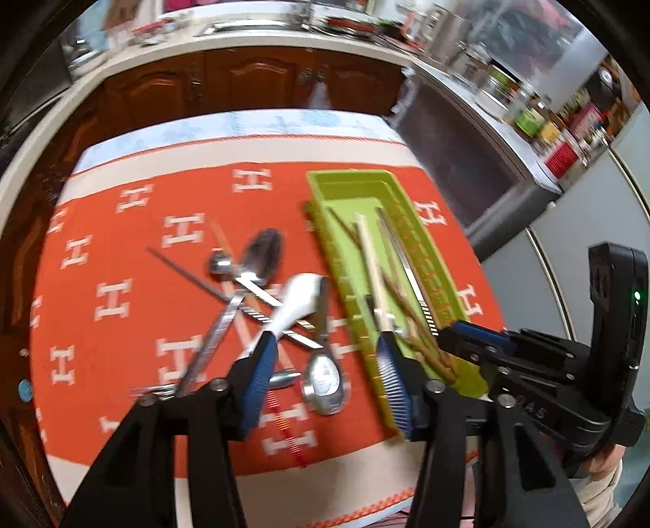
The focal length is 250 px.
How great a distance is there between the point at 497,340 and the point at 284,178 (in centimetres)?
31.5

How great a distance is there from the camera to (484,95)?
48.0cm

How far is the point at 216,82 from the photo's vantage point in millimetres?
569

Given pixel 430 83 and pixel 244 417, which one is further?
pixel 430 83

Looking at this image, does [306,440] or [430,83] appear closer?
[306,440]

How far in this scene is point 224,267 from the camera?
239 millimetres

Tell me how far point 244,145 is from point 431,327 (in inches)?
14.69

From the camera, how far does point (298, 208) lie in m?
0.309

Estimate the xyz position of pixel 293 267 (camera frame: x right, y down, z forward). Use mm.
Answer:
(-33, -9, 272)

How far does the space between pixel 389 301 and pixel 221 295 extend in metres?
0.183

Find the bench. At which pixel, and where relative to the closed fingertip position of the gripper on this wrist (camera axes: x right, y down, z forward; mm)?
(284, 122), offset (-72, -322, 271)

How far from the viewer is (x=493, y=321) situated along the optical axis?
11.90 inches

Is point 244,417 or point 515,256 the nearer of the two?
point 244,417

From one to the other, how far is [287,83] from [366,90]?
0.299m

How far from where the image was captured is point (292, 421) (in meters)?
0.203

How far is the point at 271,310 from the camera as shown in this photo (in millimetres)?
244

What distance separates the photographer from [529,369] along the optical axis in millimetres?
104

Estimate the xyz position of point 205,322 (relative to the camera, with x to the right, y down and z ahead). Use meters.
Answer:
(-0.117, 0.047, 0.225)
